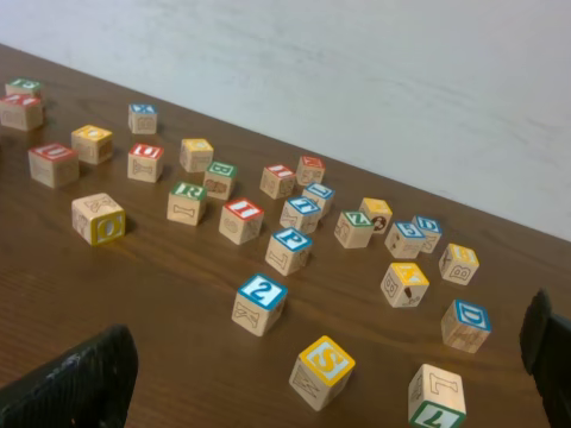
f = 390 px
Does a 0.9 inches opening suffice to grasp the butterfly block at (403, 283) across its width? No.
Does the cube at (96, 212) measure less than 3 inches from side to side? Yes.
Can you tell how far the cube at (96, 212) is from the camera? No need to be exact. Around 12 inches.
